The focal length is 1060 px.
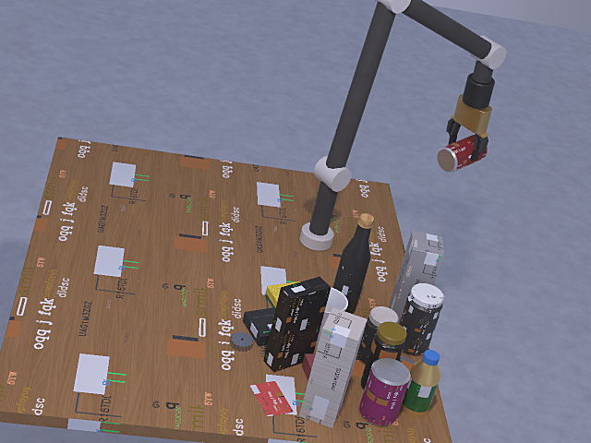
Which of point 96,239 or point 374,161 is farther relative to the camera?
point 374,161

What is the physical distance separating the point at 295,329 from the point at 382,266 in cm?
47.6

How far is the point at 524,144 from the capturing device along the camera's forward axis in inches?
202.56

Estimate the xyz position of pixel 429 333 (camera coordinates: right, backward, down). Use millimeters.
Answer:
(273, -2155, 228)

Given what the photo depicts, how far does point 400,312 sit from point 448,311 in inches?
65.64

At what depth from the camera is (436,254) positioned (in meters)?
2.152

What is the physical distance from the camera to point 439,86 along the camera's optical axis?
5.519 meters

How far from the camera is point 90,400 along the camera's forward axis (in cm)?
189.6

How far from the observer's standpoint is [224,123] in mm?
4726

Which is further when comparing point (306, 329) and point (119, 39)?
point (119, 39)

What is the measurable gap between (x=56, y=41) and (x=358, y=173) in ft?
5.378

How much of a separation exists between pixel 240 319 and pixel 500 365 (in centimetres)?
172.3

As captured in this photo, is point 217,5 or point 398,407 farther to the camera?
point 217,5

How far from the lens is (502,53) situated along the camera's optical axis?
2.468 m

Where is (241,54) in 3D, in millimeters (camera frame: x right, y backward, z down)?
(-273, -5363, -844)

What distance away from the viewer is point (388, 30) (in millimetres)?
2180

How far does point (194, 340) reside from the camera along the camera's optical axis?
208.9cm
